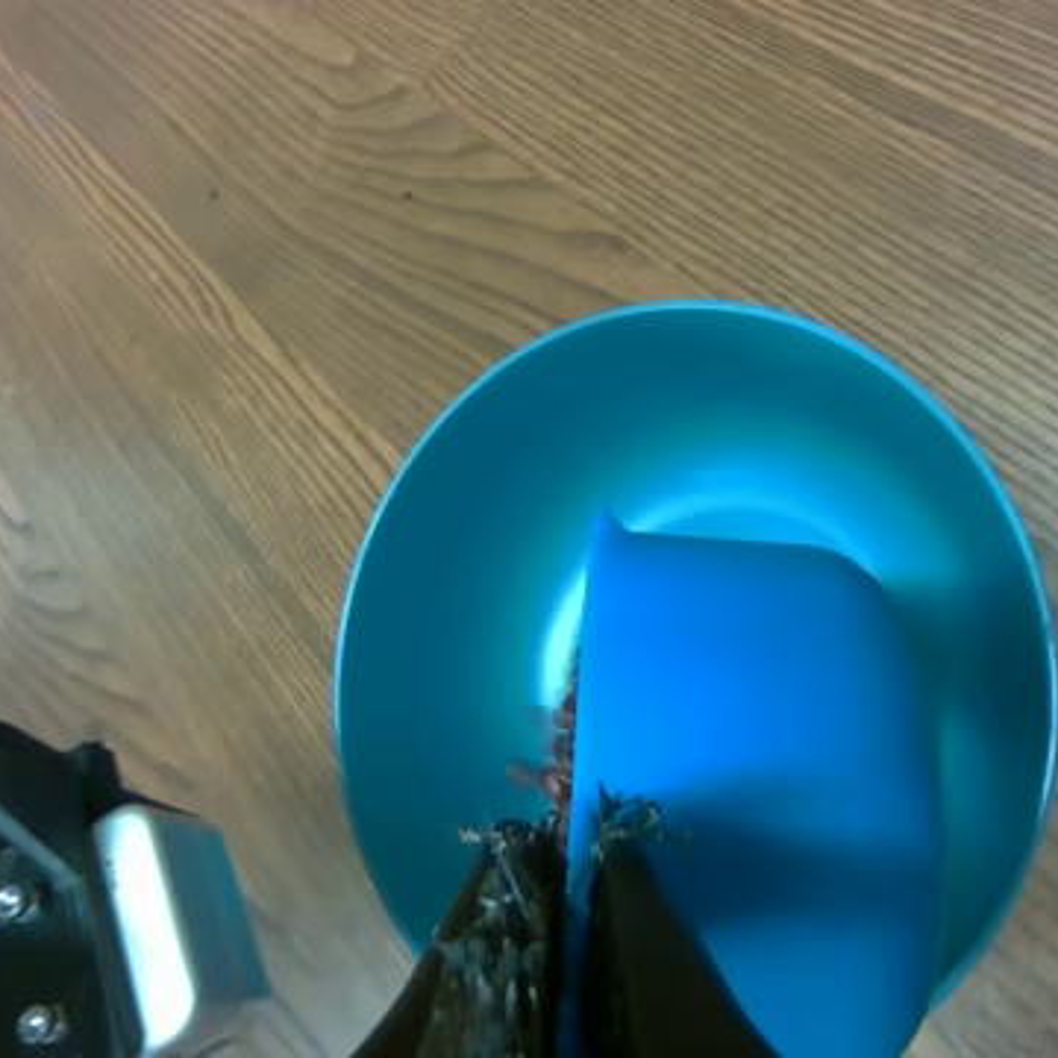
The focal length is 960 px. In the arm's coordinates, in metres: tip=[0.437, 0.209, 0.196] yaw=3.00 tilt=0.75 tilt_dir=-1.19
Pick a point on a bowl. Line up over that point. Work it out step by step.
Bowl: pixel (689, 415)
Where the gripper would land: (889, 777)
Gap right in the picture ≈ -0.038 m
Gap up in the picture ≈ 0.096 m
Picture right, in the arm's axes = (cos(yaw), sin(yaw)) = (cos(3.00), sin(3.00)) = (-0.990, 0.141)
Picture up, in the arm's axes = (-sin(yaw), cos(yaw)) = (-0.141, -0.990)
Move = gap right × picture right + gap up × picture up = -0.038 × (-0.990, 0.141) + 0.096 × (-0.141, -0.990) = (0.024, -0.100) m
Goal = tip + move = (0.437, 0.209) + (0.024, -0.100) = (0.461, 0.109) m
Length of the move = √(0.024² + (-0.100)²) = 0.103 m
Lined up before the move (within 0.02 m)? 0.103 ≥ 0.02, so no
